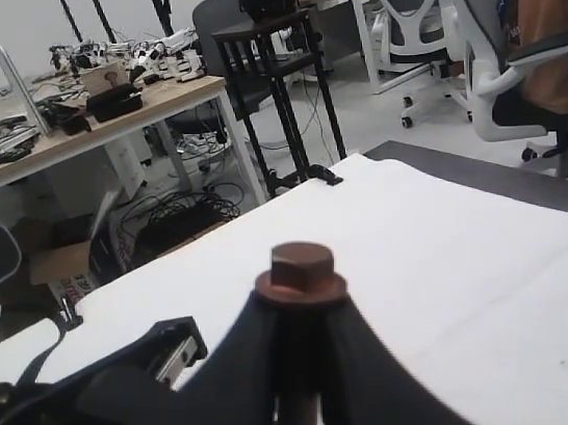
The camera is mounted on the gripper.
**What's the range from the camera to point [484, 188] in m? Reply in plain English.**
Around 0.64 metres.

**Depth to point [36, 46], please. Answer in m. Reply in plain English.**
It's about 3.70 metres away.

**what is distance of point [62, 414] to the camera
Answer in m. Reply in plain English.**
That's 0.17 metres.

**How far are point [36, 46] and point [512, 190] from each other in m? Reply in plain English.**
3.88 metres or so.

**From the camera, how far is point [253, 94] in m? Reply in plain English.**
Roughly 2.44 metres.

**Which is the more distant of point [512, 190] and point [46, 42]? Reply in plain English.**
I think point [46, 42].

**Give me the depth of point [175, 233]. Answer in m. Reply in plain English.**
About 2.19 metres from the camera.

